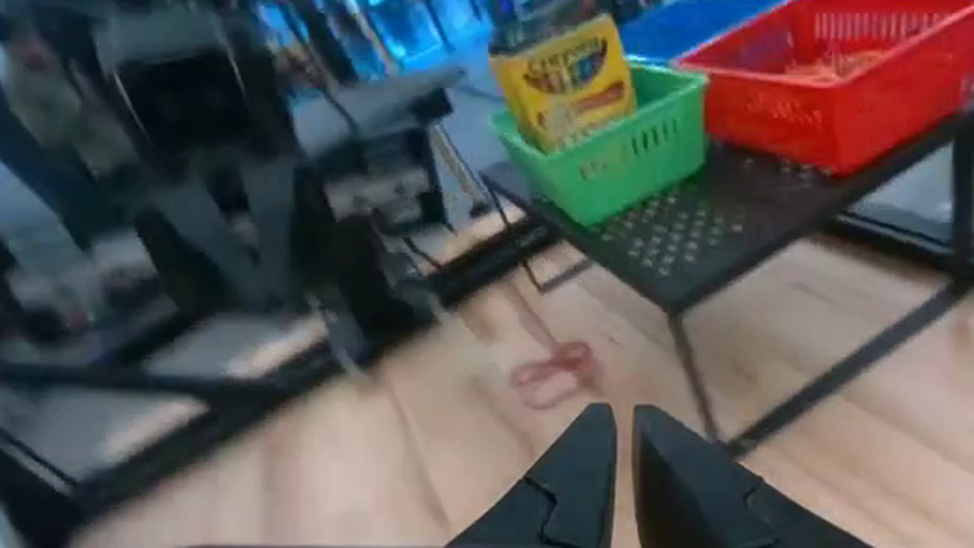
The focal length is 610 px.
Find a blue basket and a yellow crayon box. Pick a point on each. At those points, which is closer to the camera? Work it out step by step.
Blue basket: at (692, 19), depth ≈ 53.2 cm
Yellow crayon box: at (567, 77), depth ≈ 39.6 cm
Depths: 39.6 < 53.2
Answer: yellow crayon box
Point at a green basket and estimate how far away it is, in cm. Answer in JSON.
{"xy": [642, 152], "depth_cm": 36.3}
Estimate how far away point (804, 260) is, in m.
0.505
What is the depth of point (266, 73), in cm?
25.6
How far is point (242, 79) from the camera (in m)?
0.251
